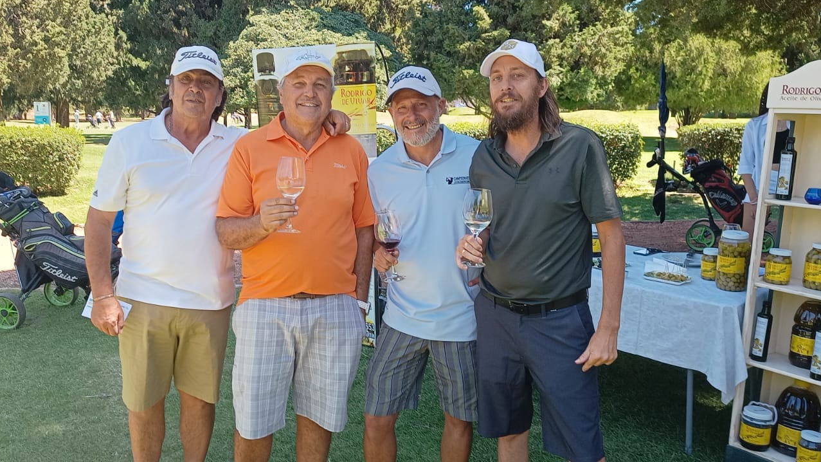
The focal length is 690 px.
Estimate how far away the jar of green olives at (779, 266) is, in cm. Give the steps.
Edge pixels: (777, 247), (777, 284)
Physical size ≈ 18.4 cm
Size in pixels = 284 - 247 = 37 px
Depth = focal length · physical size / size in pixels = 690 · 18.4 / 37 = 343.1 cm
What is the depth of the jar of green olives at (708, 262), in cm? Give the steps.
Edge pixels: (710, 247), (707, 280)
Physical size ≈ 19.0 cm
Size in pixels = √((710 - 707)² + (280 - 247)²) = 33 px
Depth = focal length · physical size / size in pixels = 690 · 19.0 / 33 = 397.3 cm
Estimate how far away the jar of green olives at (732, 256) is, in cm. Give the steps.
Edge pixels: (736, 229), (729, 291)
Physical size ≈ 33.3 cm
Size in pixels = √((736 - 729)² + (291 - 229)²) = 62 px
Depth = focal length · physical size / size in pixels = 690 · 33.3 / 62 = 370.6 cm
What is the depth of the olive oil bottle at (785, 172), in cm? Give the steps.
Edge pixels: (789, 136), (783, 200)
Physical size ≈ 32.1 cm
Size in pixels = √((789 - 783)² + (200 - 136)²) = 64 px
Depth = focal length · physical size / size in pixels = 690 · 32.1 / 64 = 346.1 cm
